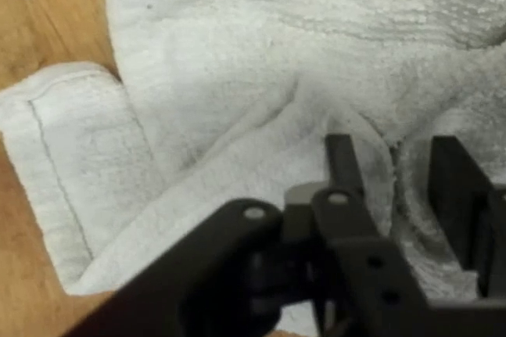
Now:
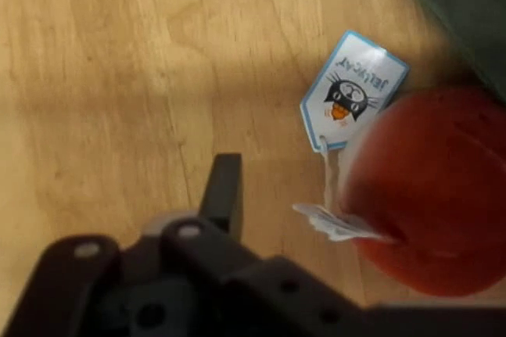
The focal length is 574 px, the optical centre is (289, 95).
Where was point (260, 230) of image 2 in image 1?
out of view
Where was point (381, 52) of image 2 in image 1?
out of view
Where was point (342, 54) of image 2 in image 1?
out of view
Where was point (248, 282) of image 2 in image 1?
on the gripper
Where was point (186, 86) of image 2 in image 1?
out of view
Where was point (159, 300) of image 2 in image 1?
on the gripper
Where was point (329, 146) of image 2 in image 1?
out of view
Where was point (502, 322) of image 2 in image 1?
on the gripper
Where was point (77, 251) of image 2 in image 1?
on the gripper
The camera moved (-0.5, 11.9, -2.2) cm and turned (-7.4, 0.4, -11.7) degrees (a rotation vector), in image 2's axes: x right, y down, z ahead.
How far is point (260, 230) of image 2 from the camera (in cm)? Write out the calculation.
In image 1: out of view, so can't triangulate
Depth ≈ 27.0 cm
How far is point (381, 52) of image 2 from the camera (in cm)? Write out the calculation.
In image 1: out of view, so can't triangulate
Depth ≈ 24.7 cm
